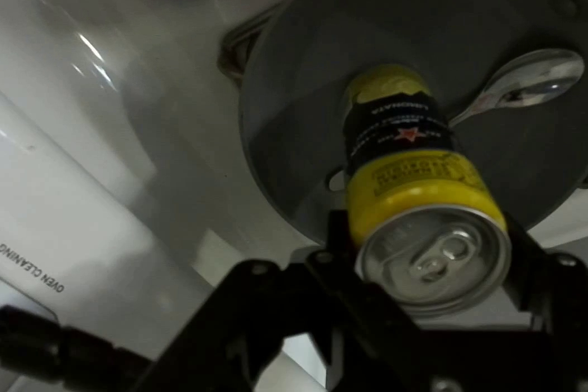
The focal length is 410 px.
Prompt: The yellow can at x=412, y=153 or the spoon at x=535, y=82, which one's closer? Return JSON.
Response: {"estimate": "yellow can"}

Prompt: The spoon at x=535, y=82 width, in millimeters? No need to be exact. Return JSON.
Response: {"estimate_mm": 29}

